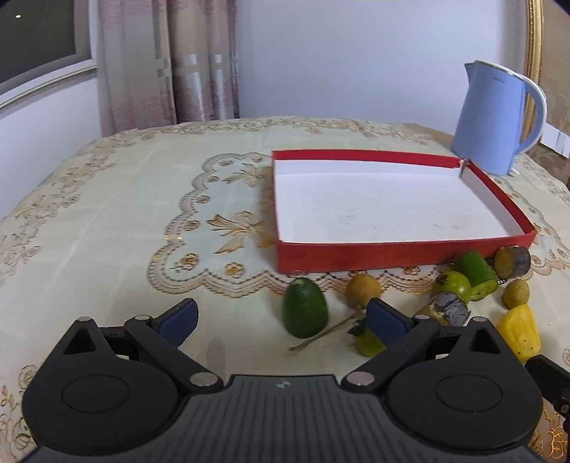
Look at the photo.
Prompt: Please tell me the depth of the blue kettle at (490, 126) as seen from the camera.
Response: That's 0.379 metres.

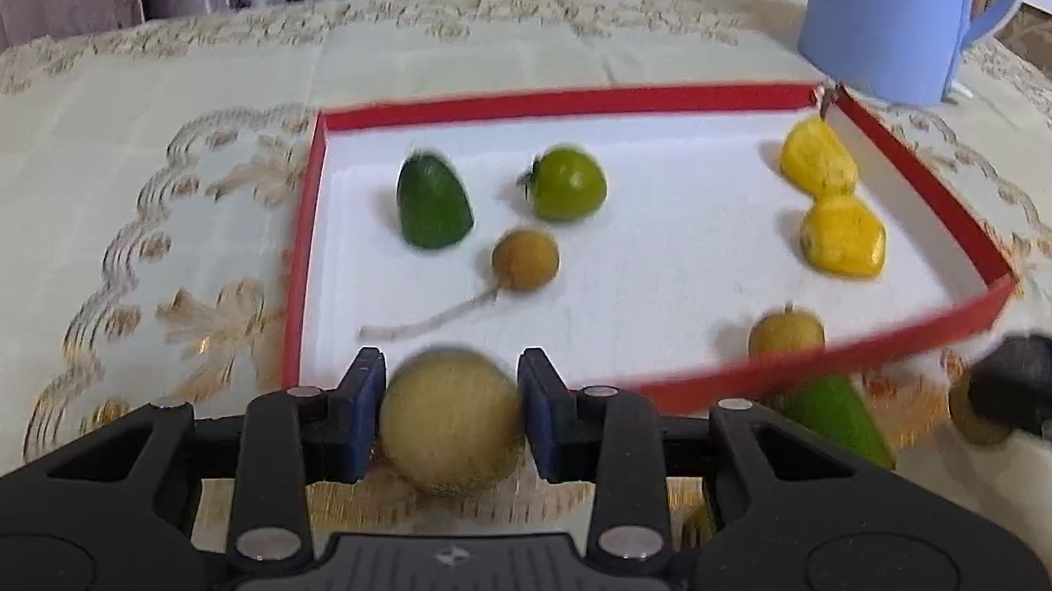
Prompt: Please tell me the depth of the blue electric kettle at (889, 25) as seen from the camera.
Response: That's 0.390 metres.

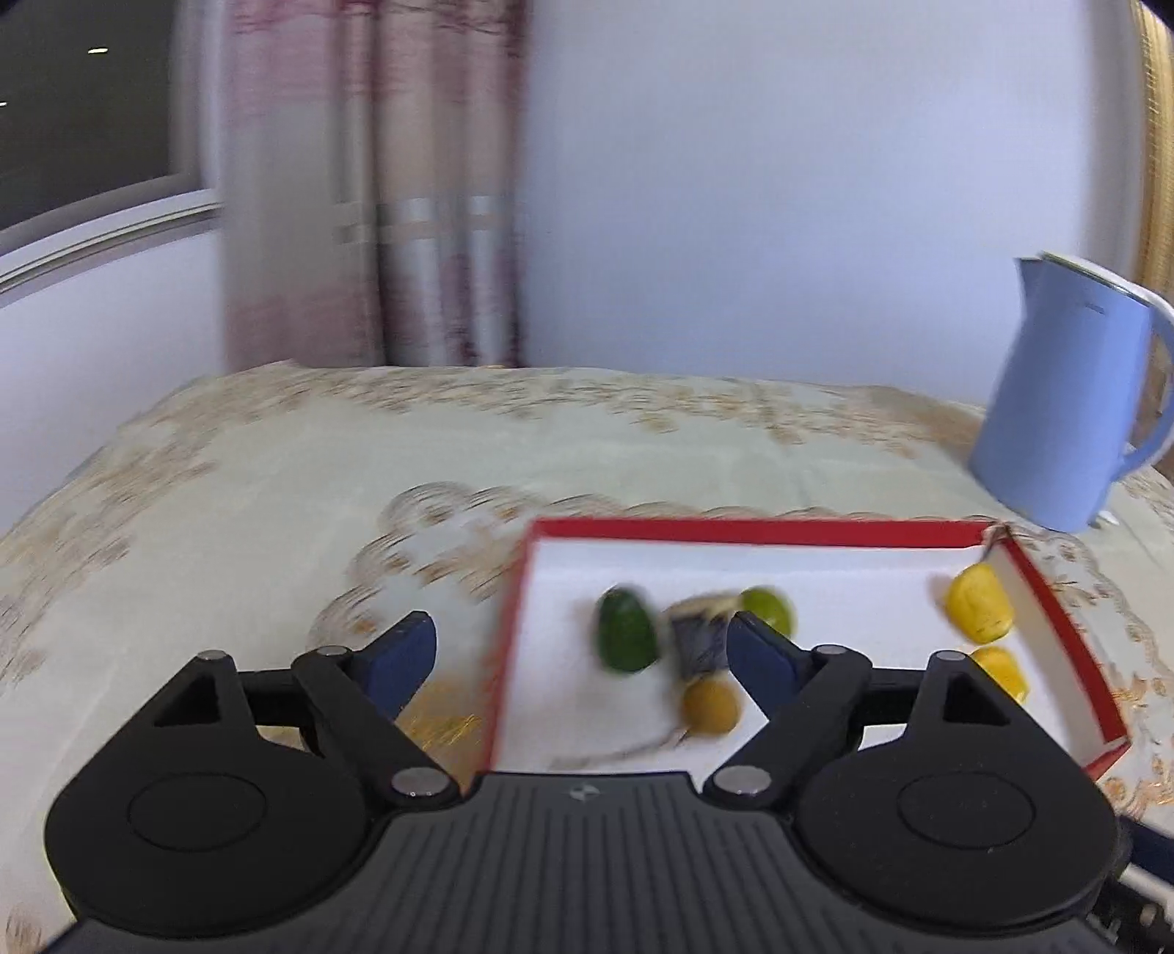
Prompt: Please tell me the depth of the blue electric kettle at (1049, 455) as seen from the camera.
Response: That's 0.347 metres.

